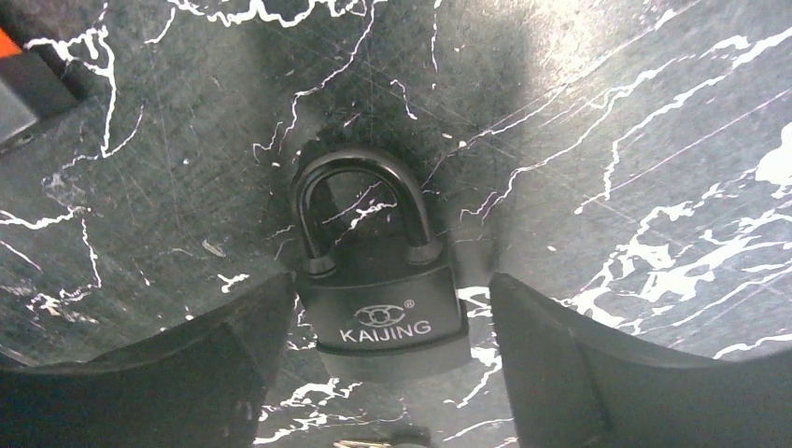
Q1. If pixels are streamed from the bottom row upward, does the shackle arrive after the black padlock?
A1. yes

Q2. Ranking the objects by how close they appear to the image's bottom edge, closest first, does the shackle rank above the black padlock?
A2. no

